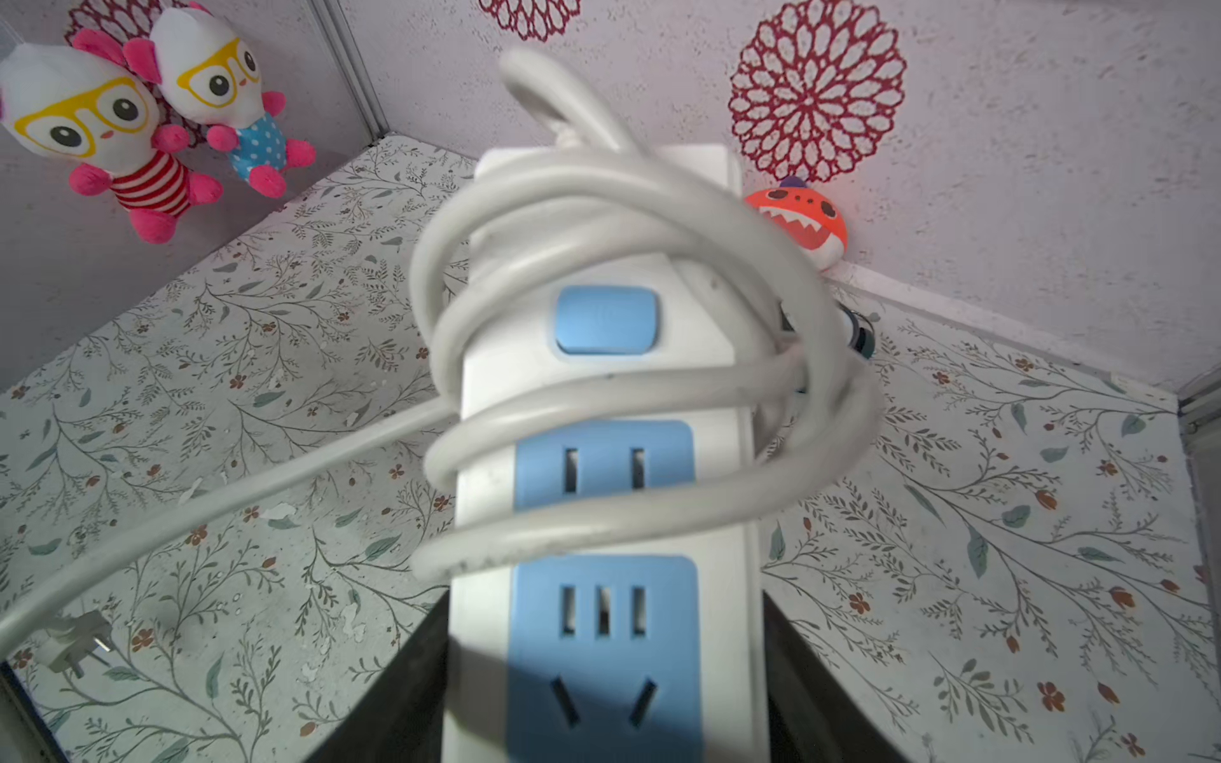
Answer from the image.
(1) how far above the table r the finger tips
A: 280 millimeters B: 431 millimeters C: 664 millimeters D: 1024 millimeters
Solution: A: 280 millimeters
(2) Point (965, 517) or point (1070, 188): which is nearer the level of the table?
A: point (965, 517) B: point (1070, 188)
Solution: A: point (965, 517)
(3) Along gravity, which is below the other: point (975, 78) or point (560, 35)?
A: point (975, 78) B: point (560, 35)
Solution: B: point (560, 35)
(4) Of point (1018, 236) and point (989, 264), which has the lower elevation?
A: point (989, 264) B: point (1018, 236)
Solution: A: point (989, 264)
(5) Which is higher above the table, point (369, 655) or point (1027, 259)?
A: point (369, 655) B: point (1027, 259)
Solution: B: point (1027, 259)
